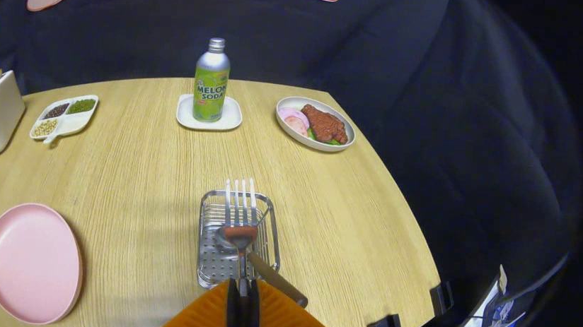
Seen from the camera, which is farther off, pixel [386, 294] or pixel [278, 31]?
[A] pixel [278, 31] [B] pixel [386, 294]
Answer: [A] pixel [278, 31]
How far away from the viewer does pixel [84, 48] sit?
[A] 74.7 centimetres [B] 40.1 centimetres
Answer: [B] 40.1 centimetres
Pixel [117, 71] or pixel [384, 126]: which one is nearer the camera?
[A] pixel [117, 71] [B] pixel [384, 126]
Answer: [A] pixel [117, 71]
